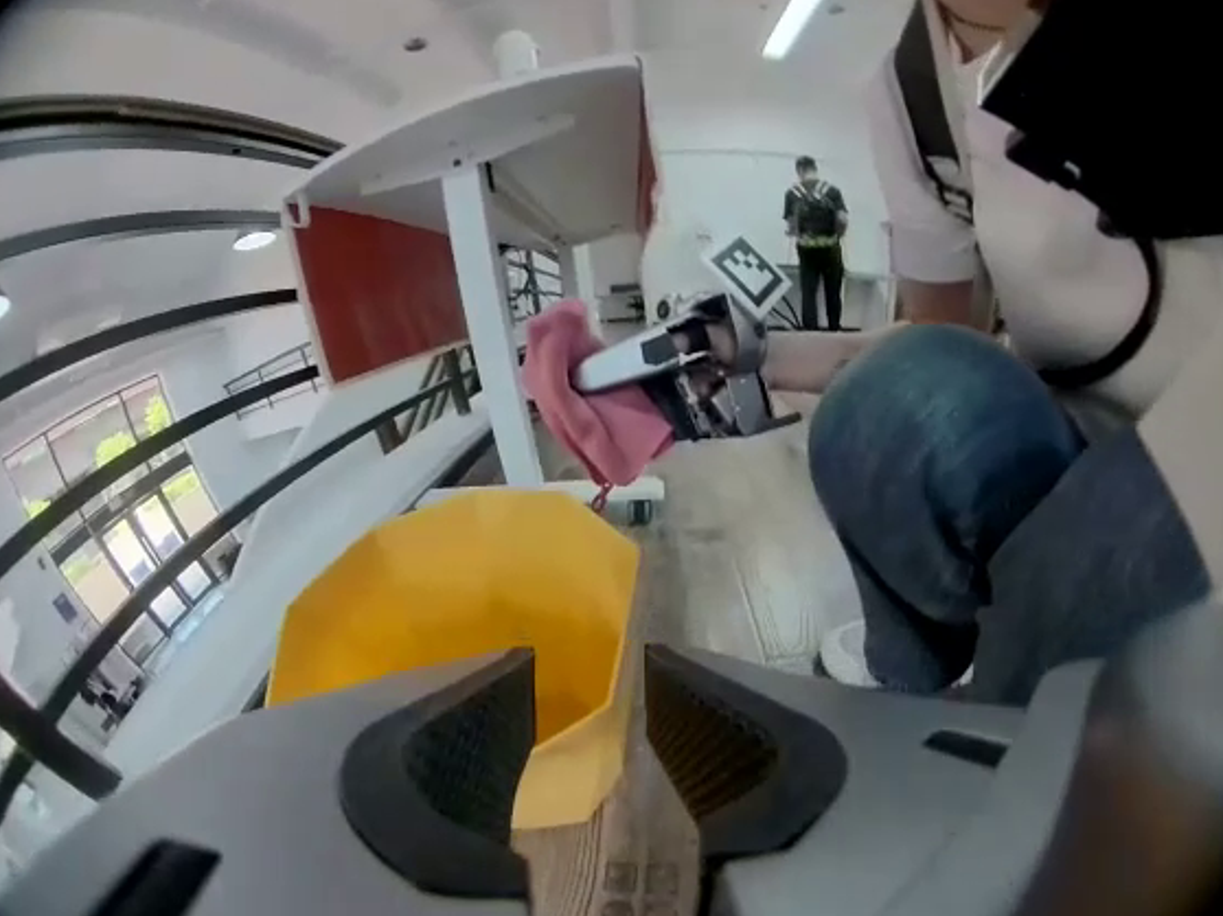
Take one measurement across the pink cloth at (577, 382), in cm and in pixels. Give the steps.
True span: about 12.8 cm
Endpoints: (533, 320), (641, 472)
Span in the image = sqrt((641 - 533)^2 + (472 - 320)^2) = 186 px
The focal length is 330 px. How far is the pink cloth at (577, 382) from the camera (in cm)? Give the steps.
Distance = focal length * true span / span in the image = 330 * 12.8 / 186 = 22.7 cm
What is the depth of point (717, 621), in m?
0.453
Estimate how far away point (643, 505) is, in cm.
66.8
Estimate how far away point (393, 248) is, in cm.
62.7
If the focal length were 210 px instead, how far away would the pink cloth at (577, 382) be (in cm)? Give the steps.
Distance = focal length * true span / span in the image = 210 * 12.8 / 186 = 14.5 cm
